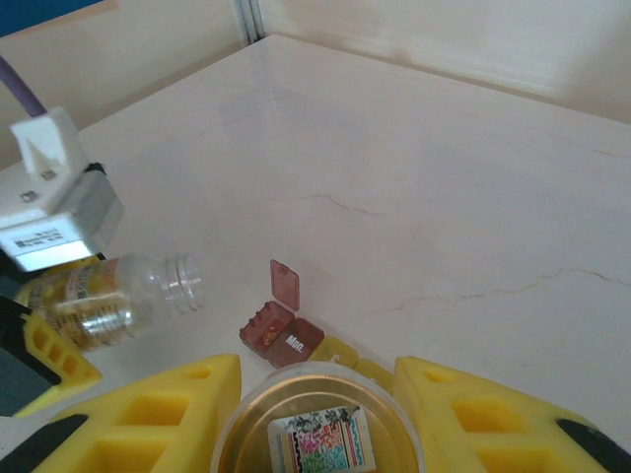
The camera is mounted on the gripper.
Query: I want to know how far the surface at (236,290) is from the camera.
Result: 13.5 inches
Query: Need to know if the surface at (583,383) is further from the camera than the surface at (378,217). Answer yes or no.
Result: No
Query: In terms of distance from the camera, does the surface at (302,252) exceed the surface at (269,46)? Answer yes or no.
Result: No
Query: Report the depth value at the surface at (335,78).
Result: 23.4 inches
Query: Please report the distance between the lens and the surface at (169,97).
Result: 24.6 inches
